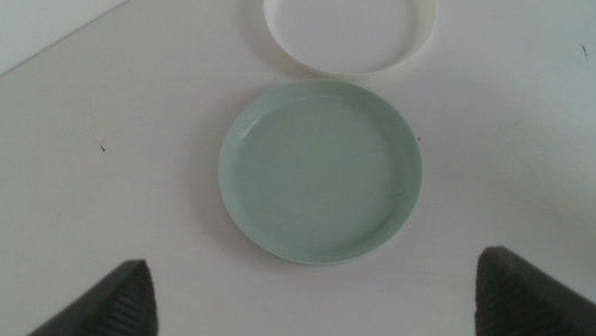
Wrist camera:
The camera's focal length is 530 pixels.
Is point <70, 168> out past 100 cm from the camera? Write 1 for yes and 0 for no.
0

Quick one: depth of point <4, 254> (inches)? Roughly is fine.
about 19 in

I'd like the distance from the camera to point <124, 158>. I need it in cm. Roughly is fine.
about 54 cm

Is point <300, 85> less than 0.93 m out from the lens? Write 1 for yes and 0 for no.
1

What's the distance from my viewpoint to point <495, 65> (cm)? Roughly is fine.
about 59 cm

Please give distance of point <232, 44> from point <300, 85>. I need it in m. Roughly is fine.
about 0.11 m

